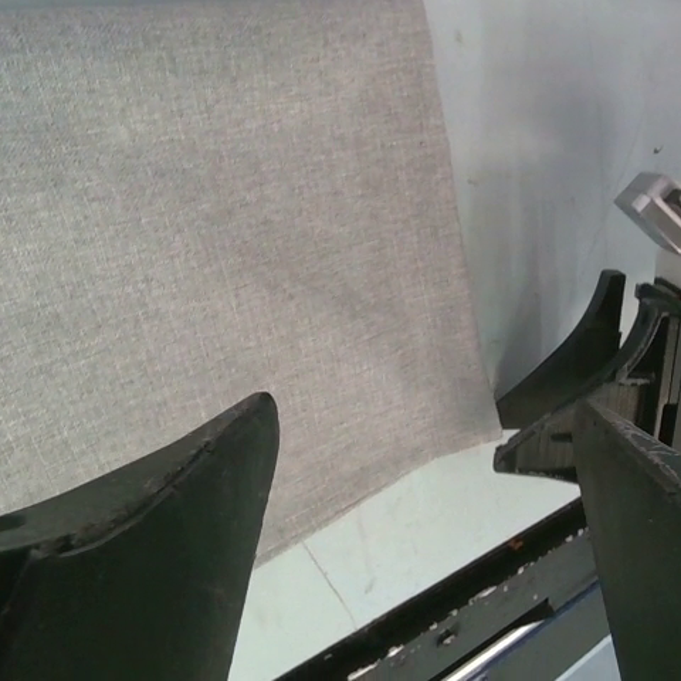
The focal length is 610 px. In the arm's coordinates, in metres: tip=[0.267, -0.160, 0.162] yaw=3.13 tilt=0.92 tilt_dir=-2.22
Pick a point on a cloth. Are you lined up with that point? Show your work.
Cloth: at (144, 223)
Spot straight below the gripper: (209, 332)
Error right in the image ≈ -0.023 m
Error up in the image ≈ 0.047 m
Image right, in the arm's axes = (cos(yaw), sin(yaw)) = (cos(3.13), sin(3.13)) = (-1.000, 0.012)
Image up, in the arm's axes = (-sin(yaw), cos(yaw)) = (-0.012, -1.000)
Move = error right * image right + error up * image up = -0.023 * (-1.000, 0.012) + 0.047 * (-0.012, -1.000) = (0.022, -0.047) m
Target = tip + move = (0.267, -0.160) + (0.022, -0.047) = (0.289, -0.207) m
Length of the move = sqrt(0.022^2 + (-0.047)^2) = 0.052 m
Lined up (within 0.02 m)? 0.052 >= 0.02, so no
